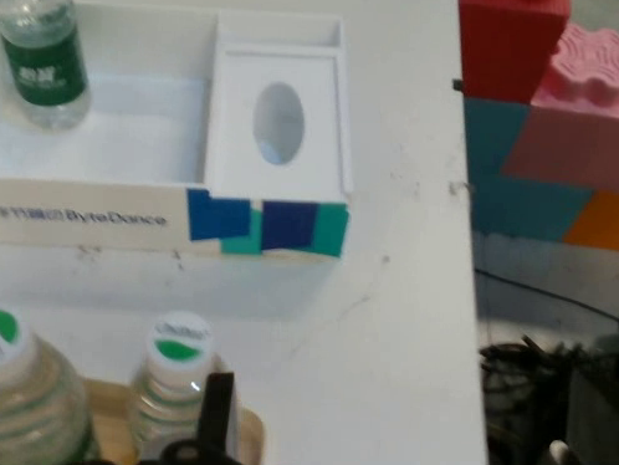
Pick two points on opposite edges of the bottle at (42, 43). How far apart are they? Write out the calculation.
Actual size ≈ 5.6 cm
Opposite edges: (5, 50), (77, 37)
Apparent size = √((77 - 5)² + (50 - 37)²) = 73 px
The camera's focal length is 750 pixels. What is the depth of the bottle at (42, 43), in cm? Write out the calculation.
Distance = focal length · actual size / apparent size = 750 · 5.6 / 73 = 57.5 cm
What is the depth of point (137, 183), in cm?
53.4
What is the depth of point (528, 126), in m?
1.097
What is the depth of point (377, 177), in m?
0.651
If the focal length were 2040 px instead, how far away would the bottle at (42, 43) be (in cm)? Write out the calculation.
Distance = focal length · actual size / apparent size = 2040 · 5.6 / 73 = 156.5 cm
